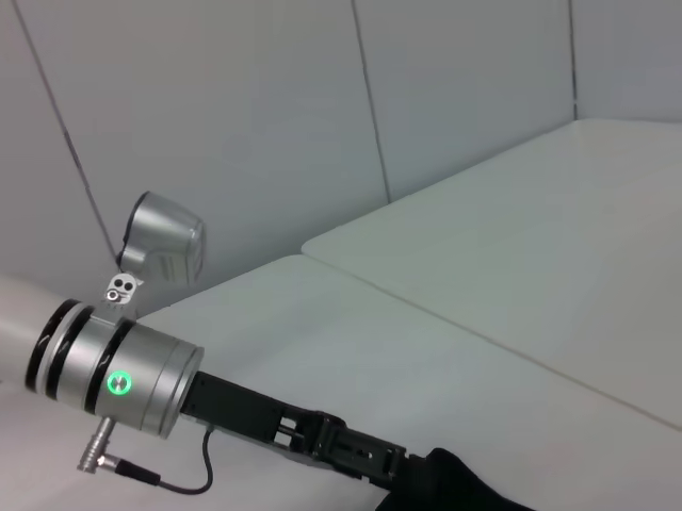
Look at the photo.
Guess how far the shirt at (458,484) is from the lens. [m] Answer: 0.422 m
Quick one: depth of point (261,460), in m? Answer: 0.497 m
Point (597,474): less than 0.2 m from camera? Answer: no
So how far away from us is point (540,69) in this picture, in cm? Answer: 105.1 cm
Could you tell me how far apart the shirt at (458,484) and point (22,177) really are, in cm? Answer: 60.2 cm
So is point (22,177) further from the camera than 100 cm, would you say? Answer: no
